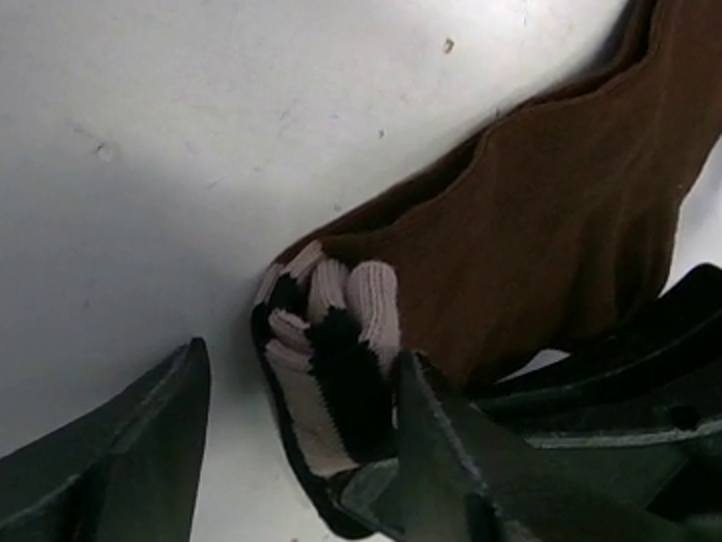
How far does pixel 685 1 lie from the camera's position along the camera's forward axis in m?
0.194

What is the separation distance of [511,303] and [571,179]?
35mm

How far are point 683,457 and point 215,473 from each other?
0.108m

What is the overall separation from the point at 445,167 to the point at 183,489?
9.1cm

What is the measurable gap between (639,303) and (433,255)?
0.088 m

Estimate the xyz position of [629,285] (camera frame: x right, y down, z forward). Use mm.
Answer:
(77, 4, 229)

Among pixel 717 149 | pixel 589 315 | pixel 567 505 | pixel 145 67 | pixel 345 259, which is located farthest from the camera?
pixel 717 149

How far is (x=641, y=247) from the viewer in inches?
8.92

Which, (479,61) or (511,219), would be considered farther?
(511,219)

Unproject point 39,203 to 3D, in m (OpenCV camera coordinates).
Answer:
(-0.049, -0.010, 0.117)

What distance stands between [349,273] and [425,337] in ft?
0.122

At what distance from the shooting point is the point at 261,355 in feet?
0.512

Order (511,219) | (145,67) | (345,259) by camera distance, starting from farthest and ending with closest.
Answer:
1. (511,219)
2. (345,259)
3. (145,67)

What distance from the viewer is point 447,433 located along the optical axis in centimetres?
10.1

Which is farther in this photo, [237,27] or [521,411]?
[521,411]

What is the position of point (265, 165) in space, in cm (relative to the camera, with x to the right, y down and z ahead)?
(-1.8, -1.9, 14.3)

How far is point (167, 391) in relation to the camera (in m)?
0.115

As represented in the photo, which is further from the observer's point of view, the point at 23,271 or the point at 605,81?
the point at 605,81

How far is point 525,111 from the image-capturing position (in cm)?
17.9

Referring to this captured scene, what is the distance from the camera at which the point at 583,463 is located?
0.181 meters

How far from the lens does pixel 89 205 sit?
4.85 inches

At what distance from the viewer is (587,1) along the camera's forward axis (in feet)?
0.601
